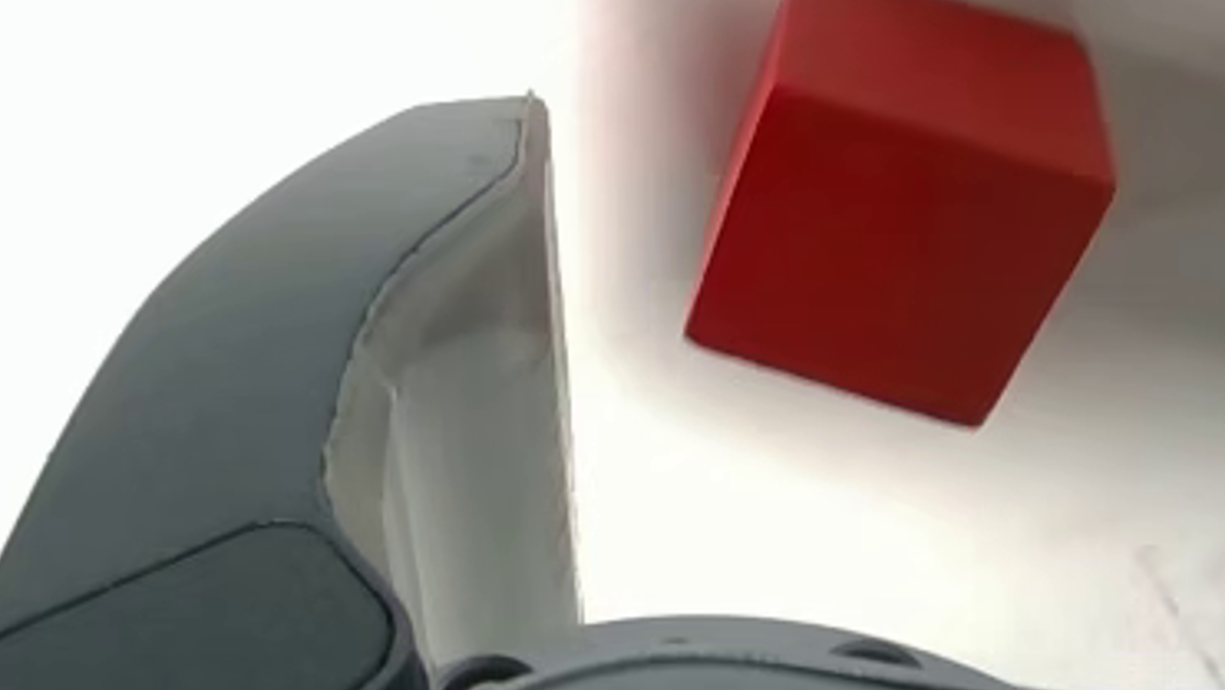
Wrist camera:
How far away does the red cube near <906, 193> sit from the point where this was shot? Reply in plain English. The depth is 14.9 cm.
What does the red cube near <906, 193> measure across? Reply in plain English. About 4.2 cm, judging by the image.
